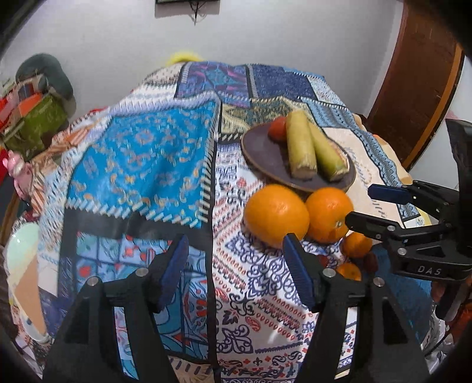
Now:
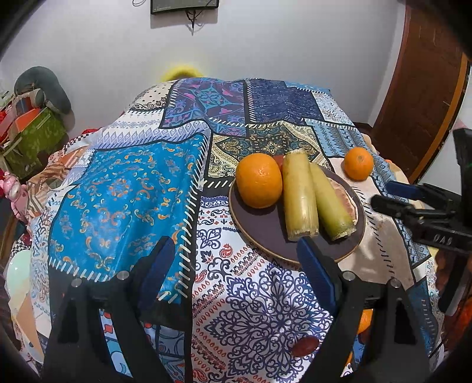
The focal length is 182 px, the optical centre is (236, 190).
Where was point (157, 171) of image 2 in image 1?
[178, 126]
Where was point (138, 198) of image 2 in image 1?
[162, 143]
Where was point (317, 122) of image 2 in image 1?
[312, 100]
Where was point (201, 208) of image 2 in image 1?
[218, 152]
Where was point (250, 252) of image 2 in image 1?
[261, 185]
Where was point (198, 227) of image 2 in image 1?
[216, 166]
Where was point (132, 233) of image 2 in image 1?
[156, 171]
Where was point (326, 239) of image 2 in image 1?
[323, 179]
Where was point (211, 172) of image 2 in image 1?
[223, 129]
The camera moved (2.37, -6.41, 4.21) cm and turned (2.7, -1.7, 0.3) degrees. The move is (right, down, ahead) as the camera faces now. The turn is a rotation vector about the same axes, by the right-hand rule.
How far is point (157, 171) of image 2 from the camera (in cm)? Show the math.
In image 1: (178, 126)
Lens distortion: too large to triangulate
Depth by eye: about 24.3 cm
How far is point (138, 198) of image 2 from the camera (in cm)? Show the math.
In image 1: (162, 143)
Lens distortion: too large to triangulate
Depth by eye: about 19.9 cm
